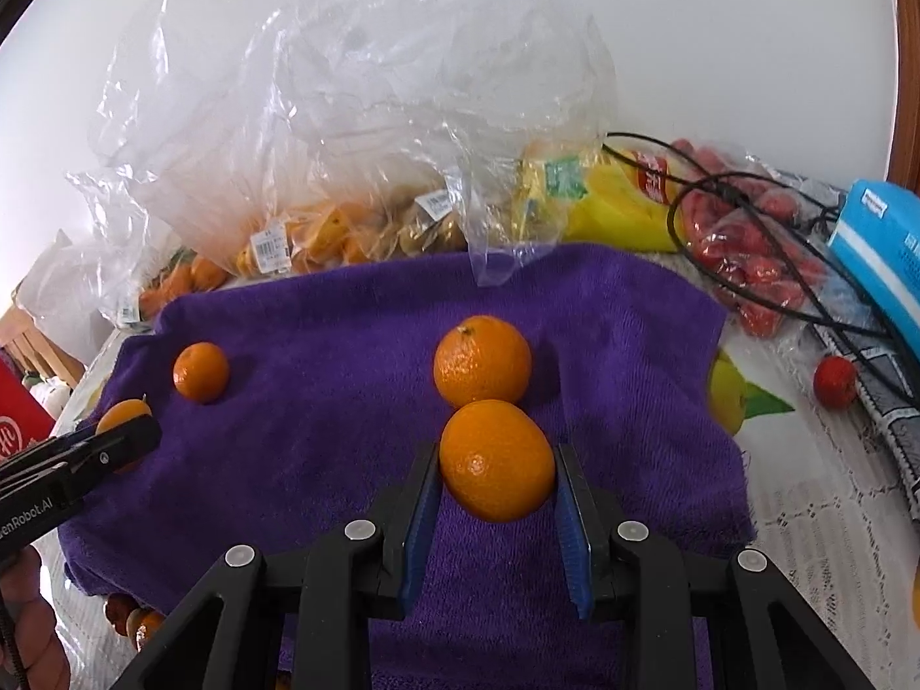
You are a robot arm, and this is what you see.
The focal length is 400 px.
the depth move for the purple towel seen at (x=323, y=416) to reach the orange seen at (x=497, y=460), relative to the camera, is closer
In this picture, the orange seen at (x=497, y=460) is positioned, with respect to the purple towel seen at (x=323, y=416), to the right.
If the yellow package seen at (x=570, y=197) were picked up and set down at the purple towel seen at (x=323, y=416), it would have traveled across the image to the left.
the yellow package is the destination; in depth from the camera, the orange seen at (x=497, y=460) goes farther
